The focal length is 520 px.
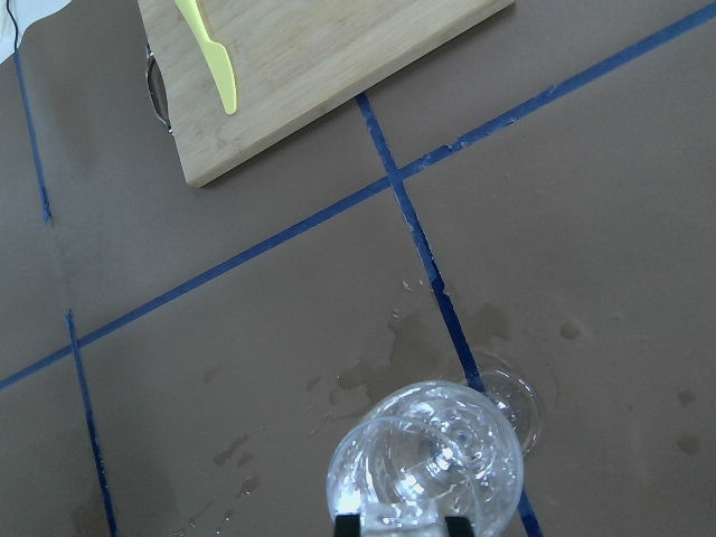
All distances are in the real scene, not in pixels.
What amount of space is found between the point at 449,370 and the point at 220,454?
0.751ft

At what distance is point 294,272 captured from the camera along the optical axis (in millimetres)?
458

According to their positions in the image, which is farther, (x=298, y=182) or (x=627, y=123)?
(x=298, y=182)

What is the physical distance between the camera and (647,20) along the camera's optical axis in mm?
359

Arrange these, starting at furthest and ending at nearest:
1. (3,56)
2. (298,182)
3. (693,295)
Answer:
(3,56) > (298,182) > (693,295)

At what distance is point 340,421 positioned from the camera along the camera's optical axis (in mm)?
426

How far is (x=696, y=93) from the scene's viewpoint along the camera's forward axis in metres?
0.342

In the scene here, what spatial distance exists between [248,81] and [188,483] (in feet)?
1.244

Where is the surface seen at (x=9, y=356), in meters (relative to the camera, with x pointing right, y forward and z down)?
(-0.415, 0.611, 0.106)

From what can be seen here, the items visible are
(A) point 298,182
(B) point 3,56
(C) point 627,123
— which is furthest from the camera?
(B) point 3,56

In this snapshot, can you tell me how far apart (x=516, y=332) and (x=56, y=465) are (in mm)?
508

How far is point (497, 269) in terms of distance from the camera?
1.264ft

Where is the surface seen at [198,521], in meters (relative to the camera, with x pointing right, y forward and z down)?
(-0.148, 0.475, 0.235)

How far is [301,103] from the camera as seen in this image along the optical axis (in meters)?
0.452

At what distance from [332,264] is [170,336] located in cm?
19.0

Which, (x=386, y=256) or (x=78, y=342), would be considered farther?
(x=78, y=342)

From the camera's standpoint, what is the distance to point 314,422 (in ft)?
1.429

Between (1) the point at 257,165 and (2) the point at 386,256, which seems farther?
(1) the point at 257,165

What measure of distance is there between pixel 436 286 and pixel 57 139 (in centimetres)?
49.5

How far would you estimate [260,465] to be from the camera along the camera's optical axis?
45.4 centimetres

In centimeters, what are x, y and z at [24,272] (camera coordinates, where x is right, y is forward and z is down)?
(-39.9, 61.3, 0.7)

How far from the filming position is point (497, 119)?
0.396m

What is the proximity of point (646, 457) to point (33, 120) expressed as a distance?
2.379ft
